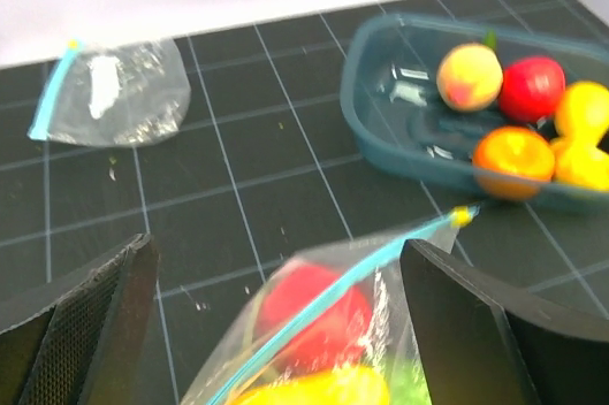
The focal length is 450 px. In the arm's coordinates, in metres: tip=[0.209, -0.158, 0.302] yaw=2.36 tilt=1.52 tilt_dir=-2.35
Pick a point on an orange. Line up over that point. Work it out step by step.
Orange: pixel (515, 152)
Going straight down, the gripper lands at: (276, 369)
Gap right in the picture ≈ 0.255 m
Gap up in the picture ≈ 0.251 m
Picture right, in the arm's axes = (cos(yaw), sin(yaw)) = (cos(2.36), sin(2.36)) = (-0.710, 0.704)
Picture up, in the arm's axes = (-sin(yaw), cos(yaw)) = (-0.704, -0.710)
Move = gap right × picture right + gap up × picture up = 0.255 × (-0.710, 0.704) + 0.251 × (-0.704, -0.710) = (-0.358, 0.001) m
New position = tip + move = (0.209, -0.158) + (-0.358, 0.001) = (-0.149, -0.157) m
Length of the move = √((-0.358)² + 0.001²) = 0.358 m
Lined up before moving (within 0.02 m)? 0.358 ≥ 0.02, so no
